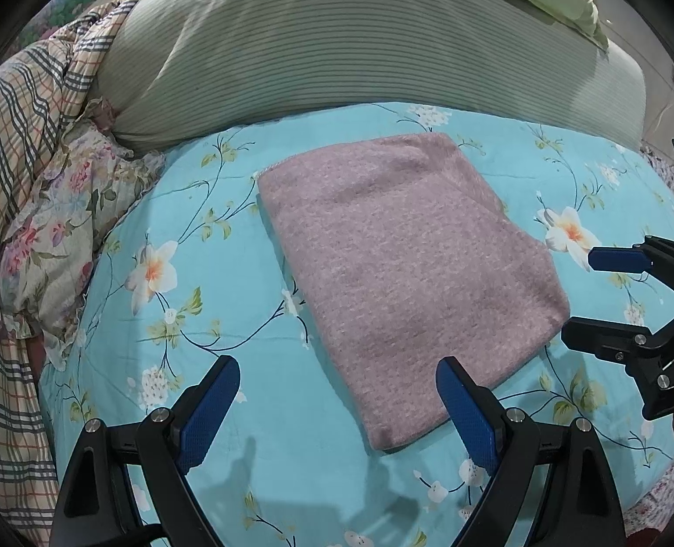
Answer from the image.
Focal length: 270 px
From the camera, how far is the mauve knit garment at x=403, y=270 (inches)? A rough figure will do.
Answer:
9 in.
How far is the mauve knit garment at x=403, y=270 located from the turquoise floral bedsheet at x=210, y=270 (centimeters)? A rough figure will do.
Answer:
21 cm.
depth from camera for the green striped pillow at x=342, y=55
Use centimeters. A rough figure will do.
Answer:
31 cm.
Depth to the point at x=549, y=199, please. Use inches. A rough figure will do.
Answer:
12 in.
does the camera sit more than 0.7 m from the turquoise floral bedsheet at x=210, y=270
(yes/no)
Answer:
No.
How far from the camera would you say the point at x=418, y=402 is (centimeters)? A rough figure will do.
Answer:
18 cm.
